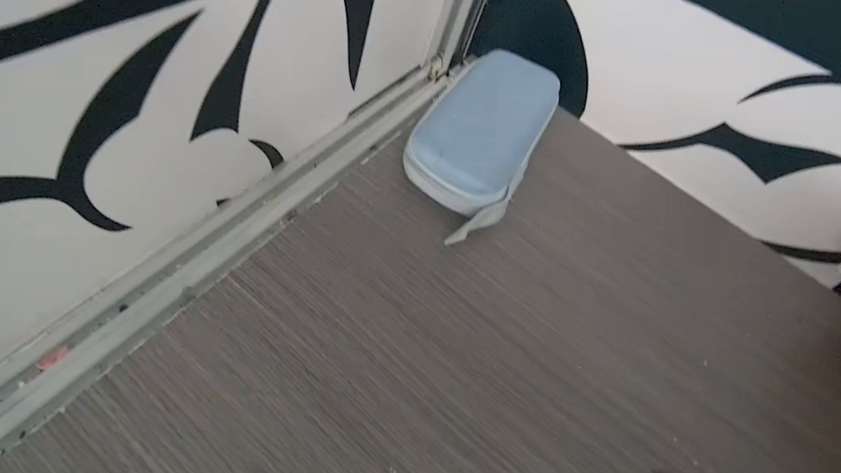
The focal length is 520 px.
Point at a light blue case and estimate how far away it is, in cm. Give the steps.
Pixel: (472, 140)
Edges: (421, 119), (524, 169)
Apparent size = √((524 − 421)² + (169 − 119)²) = 114 px
Actual size ≈ 8.5 cm
Distance from the camera = focal length × actual size ÷ apparent size = 520 × 8.5 ÷ 114 = 38.8 cm
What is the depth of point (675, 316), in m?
0.38
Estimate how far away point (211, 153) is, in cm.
36.4
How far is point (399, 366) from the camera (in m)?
0.31
